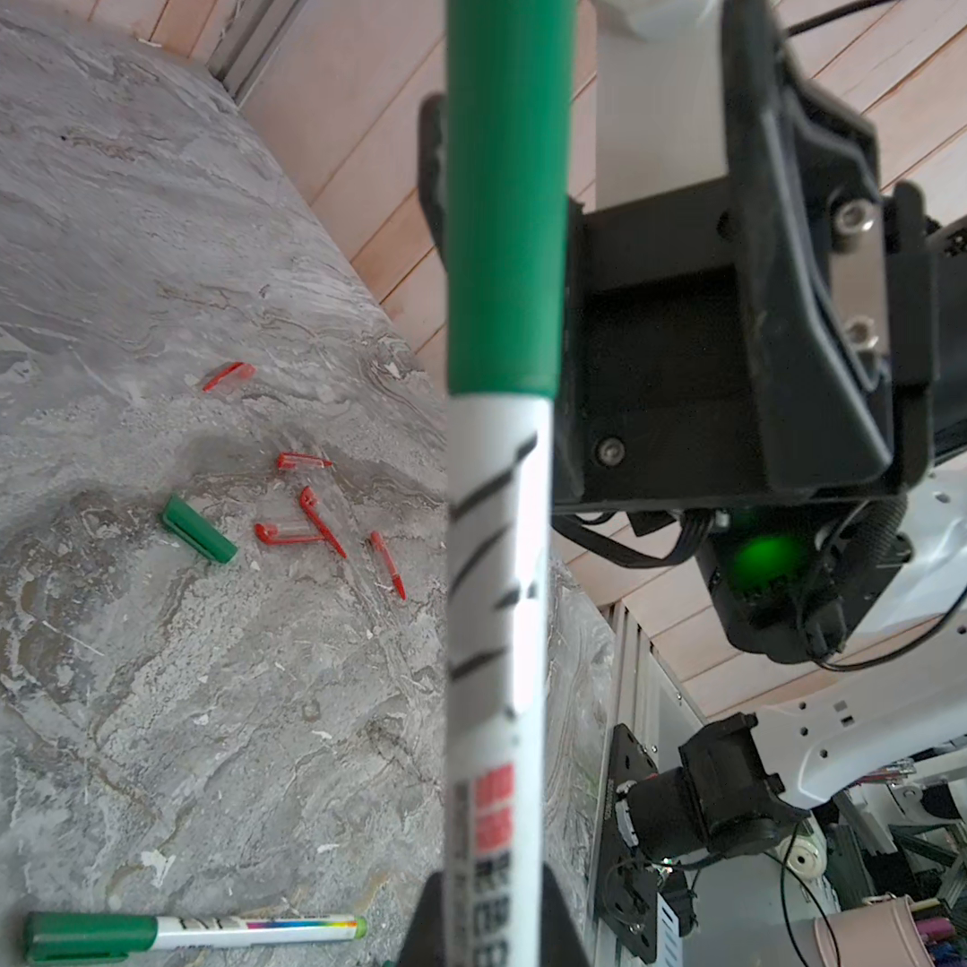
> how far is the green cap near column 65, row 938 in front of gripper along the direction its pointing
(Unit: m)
0.061 m
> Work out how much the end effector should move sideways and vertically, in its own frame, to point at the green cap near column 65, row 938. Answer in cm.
13.9 cm left / 10.8 cm down
